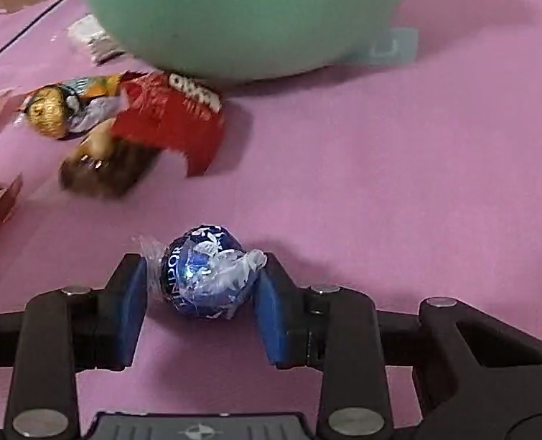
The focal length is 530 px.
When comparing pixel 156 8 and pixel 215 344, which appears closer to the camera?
pixel 215 344

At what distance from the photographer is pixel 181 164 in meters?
0.228

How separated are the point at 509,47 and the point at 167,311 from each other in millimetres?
240

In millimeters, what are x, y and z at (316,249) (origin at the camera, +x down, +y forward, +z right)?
(10, 185, 16)

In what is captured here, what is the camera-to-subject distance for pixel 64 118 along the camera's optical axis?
240 mm

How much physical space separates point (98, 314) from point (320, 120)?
16.7 cm

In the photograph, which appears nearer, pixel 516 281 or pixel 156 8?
pixel 516 281

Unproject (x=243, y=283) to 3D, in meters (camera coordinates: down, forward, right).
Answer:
(0.016, 0.130, -0.006)

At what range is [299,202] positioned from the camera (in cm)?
20.4

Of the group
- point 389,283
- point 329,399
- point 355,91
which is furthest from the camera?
point 355,91

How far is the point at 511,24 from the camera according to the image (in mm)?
301

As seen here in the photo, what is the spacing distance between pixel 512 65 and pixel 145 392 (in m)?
0.243

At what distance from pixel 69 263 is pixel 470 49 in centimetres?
23.9

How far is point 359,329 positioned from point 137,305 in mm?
51

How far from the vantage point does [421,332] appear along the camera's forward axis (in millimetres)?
92

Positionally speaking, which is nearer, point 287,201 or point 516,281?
point 516,281

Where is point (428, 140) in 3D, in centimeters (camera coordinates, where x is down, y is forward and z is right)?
(-3.3, 22.3, 6.9)

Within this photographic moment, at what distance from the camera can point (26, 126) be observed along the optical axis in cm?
26.4

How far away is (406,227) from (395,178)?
0.027 meters

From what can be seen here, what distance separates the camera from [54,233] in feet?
0.660

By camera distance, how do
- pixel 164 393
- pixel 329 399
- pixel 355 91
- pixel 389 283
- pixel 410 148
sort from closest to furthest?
pixel 329 399, pixel 164 393, pixel 389 283, pixel 410 148, pixel 355 91

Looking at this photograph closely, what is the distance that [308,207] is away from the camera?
20.1 cm

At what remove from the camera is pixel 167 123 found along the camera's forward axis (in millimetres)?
209
